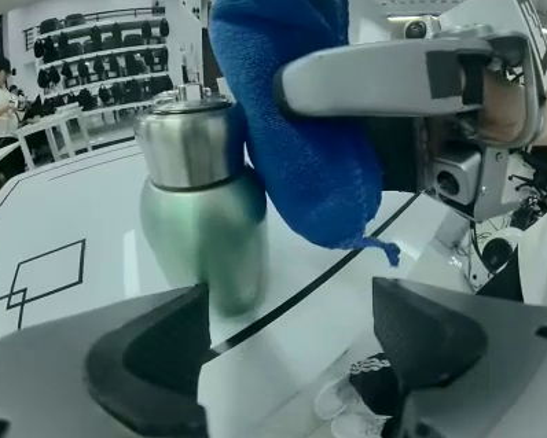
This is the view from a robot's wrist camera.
Give the 3D distance separating the cloth located at 315,169 and the spot at 399,158. Measure in m. -> I'd say 0.078 metres.
Going by depth from the camera, is the cloth located at 315,169 the nearer one relative to the spot at 107,80? -> Yes.
Verify: the spot at 399,158 has smaller depth from the camera than the spot at 293,13. -> No.
How far does the spot at 393,227 sit from the container located at 197,197 (m)? -> The distance is about 0.206 metres.
